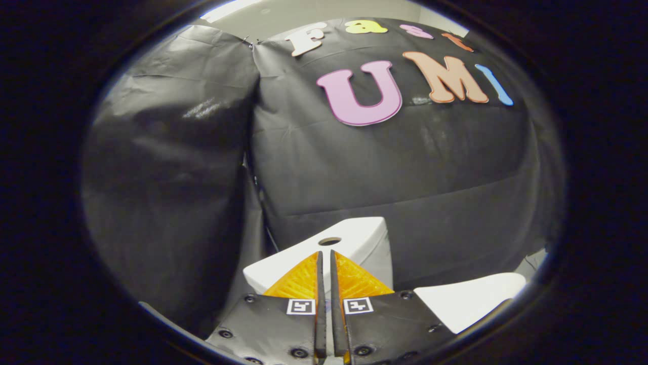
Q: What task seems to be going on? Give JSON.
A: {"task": "moving a gripper near a white object"}
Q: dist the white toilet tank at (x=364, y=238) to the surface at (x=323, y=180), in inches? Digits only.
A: 13.3
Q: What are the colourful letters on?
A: The colourful letters are on the black sheet covering the background.
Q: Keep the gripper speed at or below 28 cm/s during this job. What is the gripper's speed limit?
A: 28 cm/s
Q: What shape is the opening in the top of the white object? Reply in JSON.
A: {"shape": "oval"}
